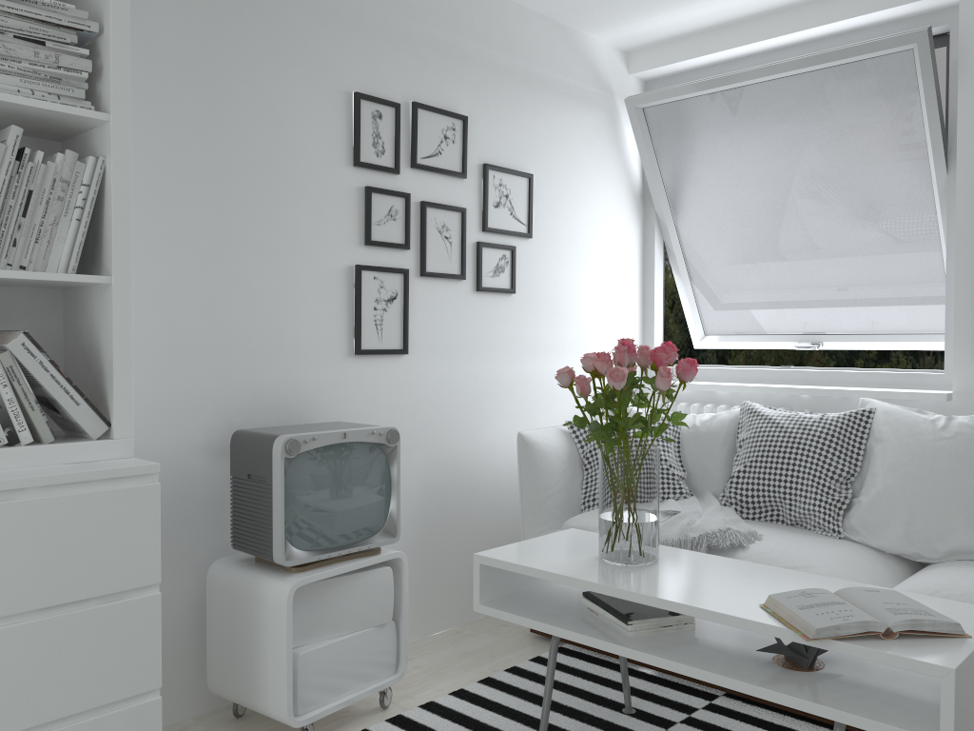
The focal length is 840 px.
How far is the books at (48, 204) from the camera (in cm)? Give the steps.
Endpoints: (60, 152), (29, 271)
Actual size ≈ 28.7 cm
Apparent size = √((60 − 29)² + (271 − 152)²) = 123 px
Depth = focal length × actual size / apparent size = 840 × 28.7 / 123 = 196.0 cm
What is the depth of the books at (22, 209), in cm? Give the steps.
Endpoints: (41, 150), (6, 269)
Actual size ≈ 28.3 cm
Apparent size = √((41 − 6)² + (269 − 150)²) = 124 px
Depth = focal length × actual size / apparent size = 840 × 28.3 / 124 = 191.7 cm
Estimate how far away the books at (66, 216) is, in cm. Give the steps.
Endpoints: (82, 160), (50, 272)
Actual size ≈ 27.6 cm
Apparent size = √((82 − 50)² + (272 − 160)²) = 116 px
Depth = focal length × actual size / apparent size = 840 × 27.6 / 116 = 199.9 cm
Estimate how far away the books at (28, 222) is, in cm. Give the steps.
Endpoints: (43, 163), (12, 269)
Actual size ≈ 25.3 cm
Apparent size = √((43 − 12)² + (269 − 163)²) = 110 px
Depth = focal length × actual size / apparent size = 840 × 25.3 / 110 = 193.2 cm
